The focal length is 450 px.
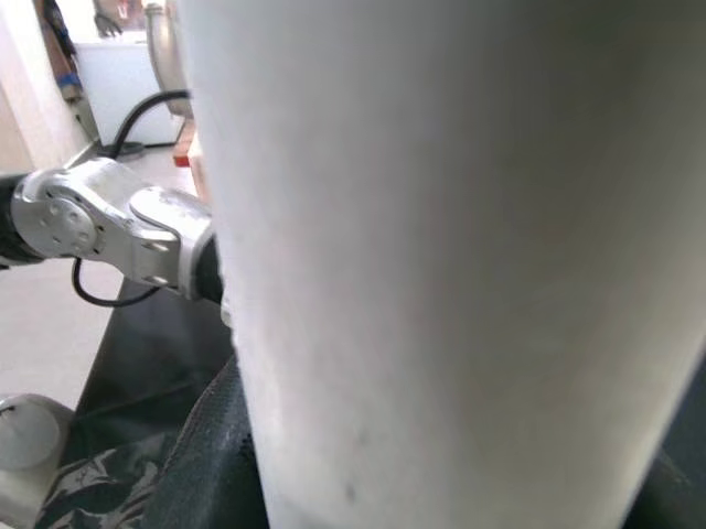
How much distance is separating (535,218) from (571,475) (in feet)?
0.13

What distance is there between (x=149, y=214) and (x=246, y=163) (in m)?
0.24

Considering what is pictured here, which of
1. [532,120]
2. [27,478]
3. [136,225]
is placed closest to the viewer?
[532,120]

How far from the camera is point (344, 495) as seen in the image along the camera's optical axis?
0.06 m

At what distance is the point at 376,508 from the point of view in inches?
2.46

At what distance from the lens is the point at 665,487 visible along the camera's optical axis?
2.65 inches

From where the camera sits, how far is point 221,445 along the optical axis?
6.7cm

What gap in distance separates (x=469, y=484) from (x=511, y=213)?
0.04 m

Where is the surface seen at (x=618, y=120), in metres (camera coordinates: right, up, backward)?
(0.025, 0.013, -0.041)

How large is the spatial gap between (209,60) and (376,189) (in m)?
0.02

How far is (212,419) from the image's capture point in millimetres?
70

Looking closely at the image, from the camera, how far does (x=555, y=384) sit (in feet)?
0.17

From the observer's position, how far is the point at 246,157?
0.165 ft

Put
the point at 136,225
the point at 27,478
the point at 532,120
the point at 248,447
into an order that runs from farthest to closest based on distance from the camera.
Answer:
the point at 27,478, the point at 136,225, the point at 248,447, the point at 532,120

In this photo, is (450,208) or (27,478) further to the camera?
(27,478)

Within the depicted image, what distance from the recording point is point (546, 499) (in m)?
0.06

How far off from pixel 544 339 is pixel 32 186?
0.30 m

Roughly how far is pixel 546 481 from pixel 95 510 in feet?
1.32

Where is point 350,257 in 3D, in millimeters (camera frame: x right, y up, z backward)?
(0, 1, -49)

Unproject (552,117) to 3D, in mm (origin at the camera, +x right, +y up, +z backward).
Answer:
(19, 14, -41)

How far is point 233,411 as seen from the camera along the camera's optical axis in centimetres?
7.0

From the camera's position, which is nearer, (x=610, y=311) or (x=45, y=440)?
(x=610, y=311)

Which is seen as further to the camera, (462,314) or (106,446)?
(106,446)
